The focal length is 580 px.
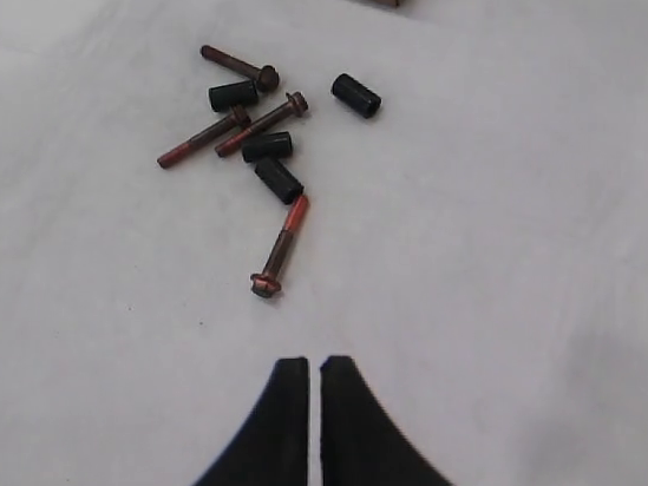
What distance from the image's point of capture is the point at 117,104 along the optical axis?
1.489 feet

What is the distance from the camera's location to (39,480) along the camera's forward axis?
1.159ft

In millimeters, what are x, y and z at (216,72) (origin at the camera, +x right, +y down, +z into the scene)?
(-85, -135, 452)

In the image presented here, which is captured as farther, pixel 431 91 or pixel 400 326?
pixel 431 91

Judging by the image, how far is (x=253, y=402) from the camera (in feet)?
1.161

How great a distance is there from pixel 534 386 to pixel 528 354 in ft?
0.059

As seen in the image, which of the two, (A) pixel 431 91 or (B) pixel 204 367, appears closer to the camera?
(B) pixel 204 367

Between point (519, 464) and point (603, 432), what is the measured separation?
48 mm

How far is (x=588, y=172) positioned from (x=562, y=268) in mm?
69

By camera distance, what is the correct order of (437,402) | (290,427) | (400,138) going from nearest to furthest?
1. (290,427)
2. (437,402)
3. (400,138)

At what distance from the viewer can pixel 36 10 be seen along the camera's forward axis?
0.507 metres

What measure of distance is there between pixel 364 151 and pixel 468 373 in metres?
0.164

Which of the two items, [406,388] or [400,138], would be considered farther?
[400,138]

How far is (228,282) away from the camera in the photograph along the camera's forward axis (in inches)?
15.16

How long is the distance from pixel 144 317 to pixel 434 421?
0.638 feet

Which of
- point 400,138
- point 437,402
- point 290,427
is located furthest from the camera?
point 400,138

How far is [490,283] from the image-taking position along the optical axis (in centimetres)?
36.1

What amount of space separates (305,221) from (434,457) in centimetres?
16.5

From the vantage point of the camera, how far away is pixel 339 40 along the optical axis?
0.447m

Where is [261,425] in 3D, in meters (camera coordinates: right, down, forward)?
(-0.010, 0.028, 0.090)

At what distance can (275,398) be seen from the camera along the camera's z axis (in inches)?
3.86

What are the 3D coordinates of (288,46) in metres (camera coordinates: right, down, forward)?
(-0.028, -0.155, 0.451)

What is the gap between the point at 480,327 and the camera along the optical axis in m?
0.352
